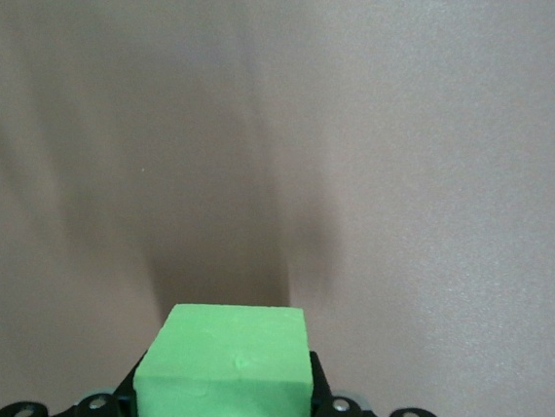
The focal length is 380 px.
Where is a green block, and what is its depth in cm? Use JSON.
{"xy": [223, 382], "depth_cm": 11.9}
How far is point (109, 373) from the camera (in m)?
0.236
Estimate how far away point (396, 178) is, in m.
0.178
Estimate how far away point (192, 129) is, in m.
0.195
